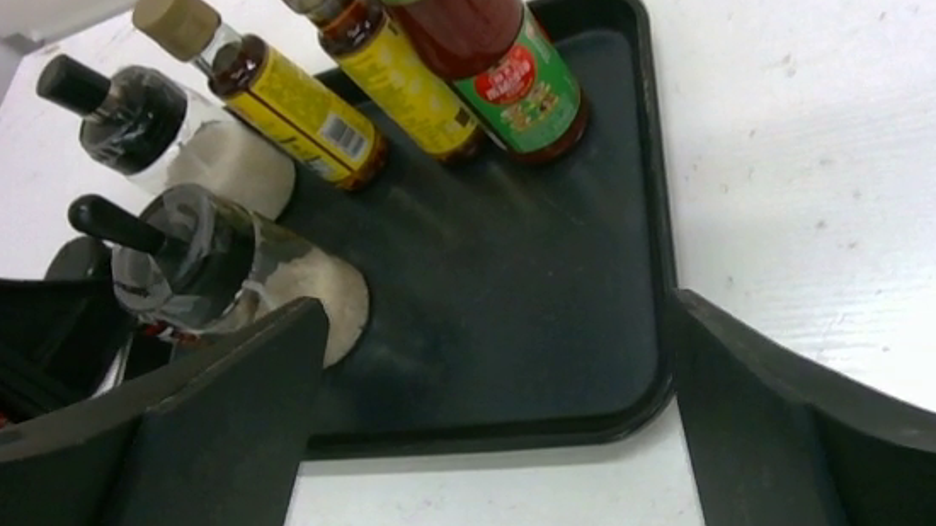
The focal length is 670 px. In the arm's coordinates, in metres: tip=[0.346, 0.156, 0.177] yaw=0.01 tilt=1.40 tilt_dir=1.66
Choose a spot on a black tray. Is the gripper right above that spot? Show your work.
Black tray: at (523, 283)
Where the gripper would land: (677, 437)
Offset right in the image ≈ -0.065 m
Offset up in the image ≈ 0.081 m
Image right, in the arm's axes = (cos(yaw), sin(yaw)) = (cos(0.01), sin(0.01)) = (1.000, 0.010)
Image up, in the arm's axes = (-sin(yaw), cos(yaw)) = (-0.010, 1.000)
Move = offset right × image right + offset up × image up = -0.065 × (1.000, 0.010) + 0.081 × (-0.010, 1.000) = (-0.066, 0.080) m
Goal = tip + move = (0.346, 0.156) + (-0.066, 0.080) = (0.280, 0.236) m
Length of the move = √((-0.066)² + 0.080²) = 0.104 m
Lined up (within 0.02 m)? 0.104 ≥ 0.02, so no
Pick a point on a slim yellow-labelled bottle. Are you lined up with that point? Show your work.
Slim yellow-labelled bottle: at (262, 87)
Where the gripper would land: (677, 437)
Offset right in the image ≈ -0.158 m
Offset up in the image ≈ 0.166 m
Image right, in the arm's axes = (cos(yaw), sin(yaw)) = (cos(0.01), sin(0.01)) = (1.000, 0.010)
Image up, in the arm's axes = (-sin(yaw), cos(yaw)) = (-0.010, 1.000)
Move = offset right × image right + offset up × image up = -0.158 × (1.000, 0.010) + 0.166 × (-0.010, 1.000) = (-0.160, 0.164) m
Goal = tip + move = (0.346, 0.156) + (-0.160, 0.164) = (0.186, 0.320) m
Length of the move = √((-0.160)² + 0.164²) = 0.229 m
Lined up (within 0.02 m)? 0.229 ≥ 0.02, so no
